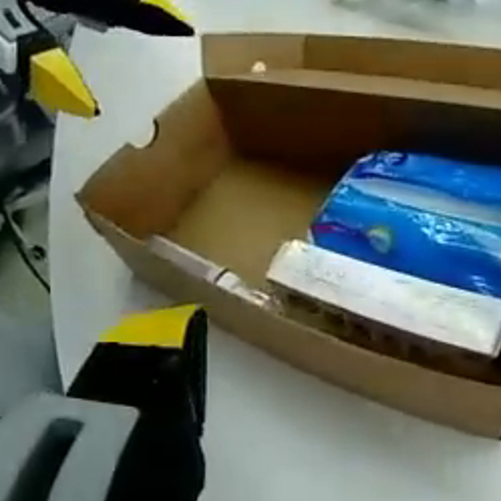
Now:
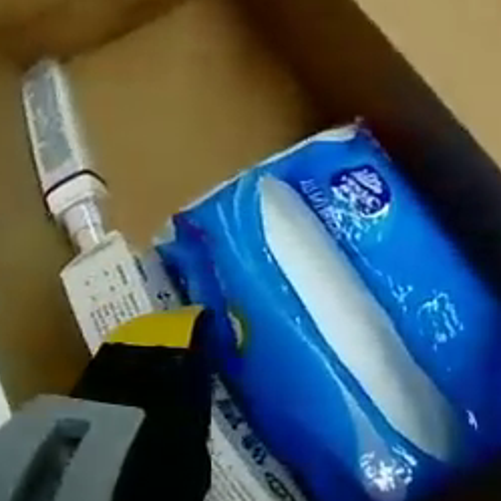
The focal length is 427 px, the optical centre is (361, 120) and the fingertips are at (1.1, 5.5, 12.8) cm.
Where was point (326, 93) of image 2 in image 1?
[341, 163]
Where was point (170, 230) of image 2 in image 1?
[308, 237]
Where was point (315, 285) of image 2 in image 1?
[403, 196]
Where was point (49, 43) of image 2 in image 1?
[149, 226]
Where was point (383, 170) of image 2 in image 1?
[398, 153]
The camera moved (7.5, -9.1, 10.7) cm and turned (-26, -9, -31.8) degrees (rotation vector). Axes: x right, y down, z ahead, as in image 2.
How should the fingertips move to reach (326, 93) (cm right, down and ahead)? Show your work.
In image 1: (341, 163)
Lens distortion: small
Corrected for the turn = (341, 163) rotated by (26, 9, 31.8) degrees = (442, -27)
Shift in y = -27 − 93 = -120 px
Pixels from centre = -27 − 120 = -147 px
Depth = (focal length × move down − pixels from centre × move ahead) ÷ shift = (427 × (-9.1) − (-147) × 10.7) ÷ (-120) = (-3885.7 − (-1572.9)) ÷ (-120) = -2312.8 ÷ (-120) = 19.3 cm
Right of the camera = (x − centre x) × depth ÷ focal length = (326 − 361) × 19.3 ÷ 427 = -1.6 cm
Down from the camera = (y − centre y) × depth ÷ focal length = (93 − 120) × 19.3 ÷ 427 = -1.2 cm
Offset = (right, down, depth) − fingertips = (-1.6, -1.2, 19.3) − (1.1, 5.5, 12.8) = (-2.7, -6.7, 6.5) cm
Is that point where the fingertips would close? no
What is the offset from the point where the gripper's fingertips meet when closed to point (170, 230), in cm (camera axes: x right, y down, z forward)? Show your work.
In image 1: (308, 237)
Lens distortion: too large to triangulate
Depth by eye ≈ 13.9 cm
Right of the camera ≈ -6.9 cm
Down from the camera ≈ 3.9 cm
Offset = (right, down, depth) − fingertips = (-6.9, 3.9, 13.9) − (1.1, 5.5, 12.8) = (-8.0, -1.6, 1.1) cm
Is that point where the fingertips would close? no
